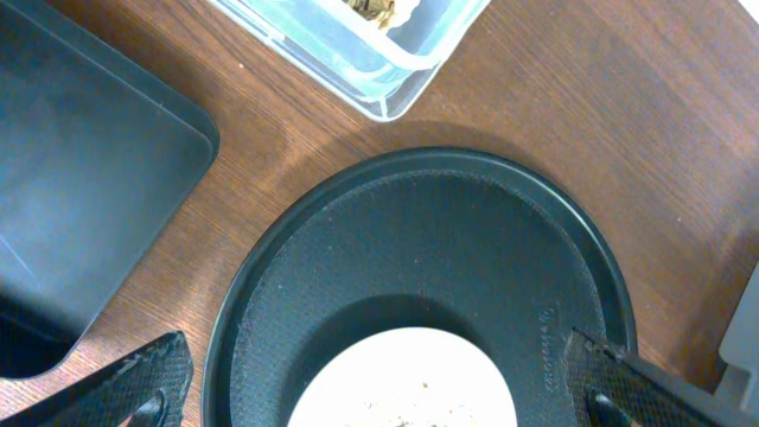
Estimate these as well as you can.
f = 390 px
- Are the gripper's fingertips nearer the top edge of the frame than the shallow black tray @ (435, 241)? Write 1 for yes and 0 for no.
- 0
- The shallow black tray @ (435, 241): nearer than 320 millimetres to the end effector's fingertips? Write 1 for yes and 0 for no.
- 1
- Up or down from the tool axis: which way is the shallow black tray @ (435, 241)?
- down
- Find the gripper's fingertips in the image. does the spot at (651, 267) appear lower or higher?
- higher
